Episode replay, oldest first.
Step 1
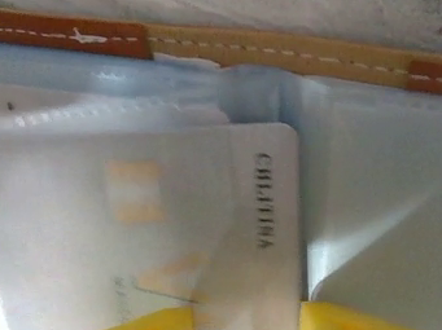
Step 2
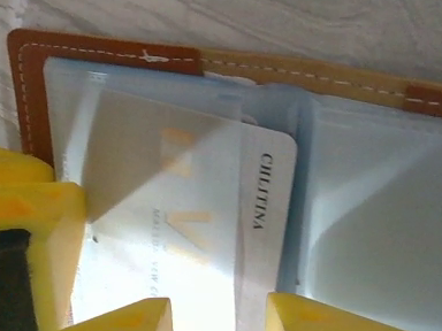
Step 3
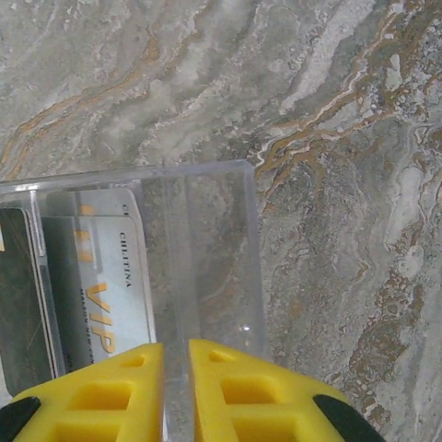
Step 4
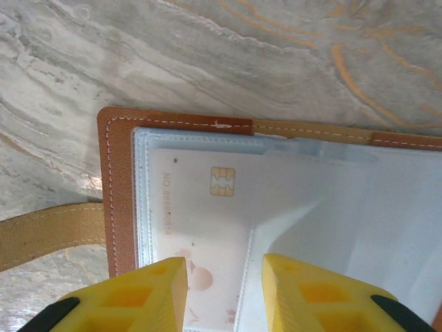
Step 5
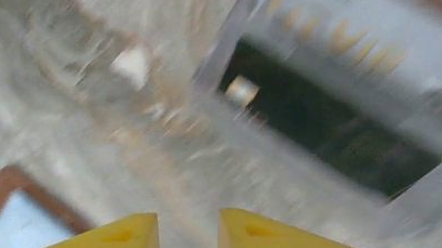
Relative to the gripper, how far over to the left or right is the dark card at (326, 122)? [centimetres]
It's 5.7 centimetres right.
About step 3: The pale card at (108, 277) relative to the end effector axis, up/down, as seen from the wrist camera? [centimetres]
Just 0.5 centimetres up.
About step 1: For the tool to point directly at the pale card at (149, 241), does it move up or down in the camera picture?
Shift up.
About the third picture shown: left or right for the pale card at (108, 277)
Confirmed: left.
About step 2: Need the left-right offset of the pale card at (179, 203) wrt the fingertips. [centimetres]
Something like 0.9 centimetres left.
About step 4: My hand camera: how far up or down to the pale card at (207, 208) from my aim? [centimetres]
Around 1.2 centimetres up, I think.
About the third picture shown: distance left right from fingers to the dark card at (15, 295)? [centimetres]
Something like 5.9 centimetres left.
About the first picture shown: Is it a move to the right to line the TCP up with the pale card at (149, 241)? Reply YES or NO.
NO
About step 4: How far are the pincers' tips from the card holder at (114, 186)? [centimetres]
Estimated at 5.4 centimetres.
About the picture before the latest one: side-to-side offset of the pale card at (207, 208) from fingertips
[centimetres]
Maybe 0.7 centimetres left.
